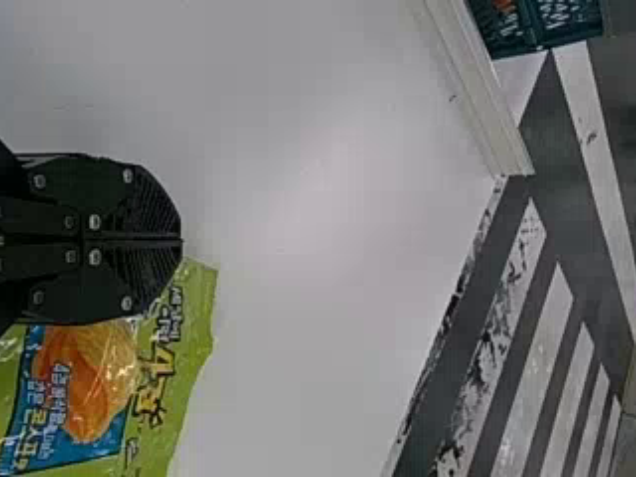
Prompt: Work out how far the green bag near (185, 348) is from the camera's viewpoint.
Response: 0.8 feet

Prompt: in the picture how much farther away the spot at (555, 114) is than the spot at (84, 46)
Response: 8.2 feet

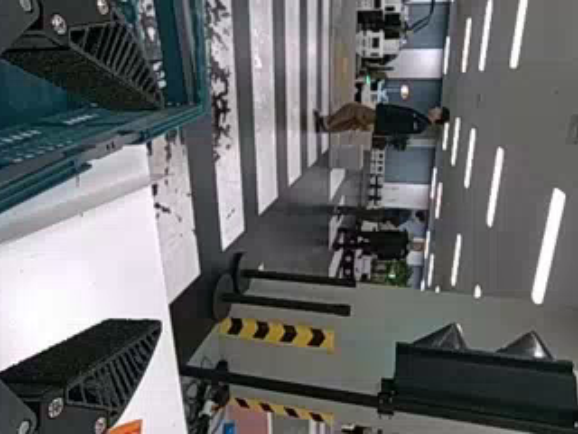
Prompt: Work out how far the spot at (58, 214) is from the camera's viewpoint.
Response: 1.4 feet

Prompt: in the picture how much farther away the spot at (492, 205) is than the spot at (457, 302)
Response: 9.9 feet

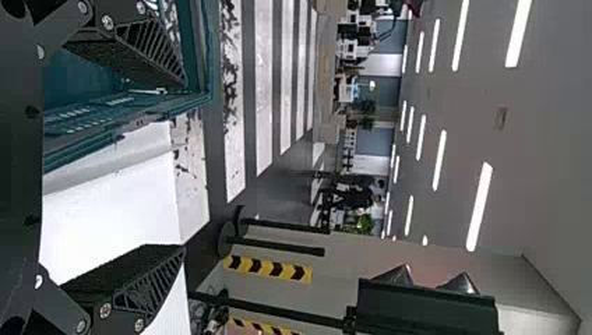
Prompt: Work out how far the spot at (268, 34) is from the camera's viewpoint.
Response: 10.7 feet

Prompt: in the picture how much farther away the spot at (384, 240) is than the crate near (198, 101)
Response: 8.8 feet

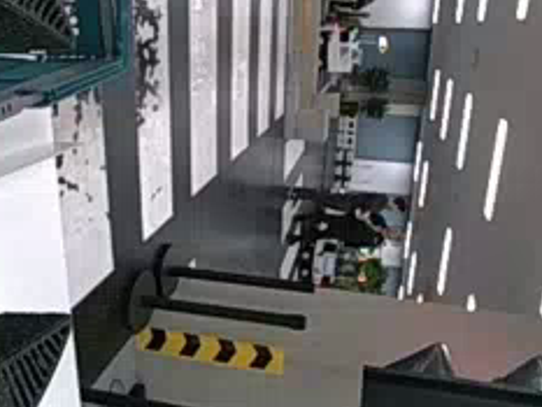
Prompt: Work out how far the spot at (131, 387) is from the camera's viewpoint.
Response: 8.8 feet

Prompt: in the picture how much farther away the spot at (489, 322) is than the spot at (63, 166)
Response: 3.6 feet

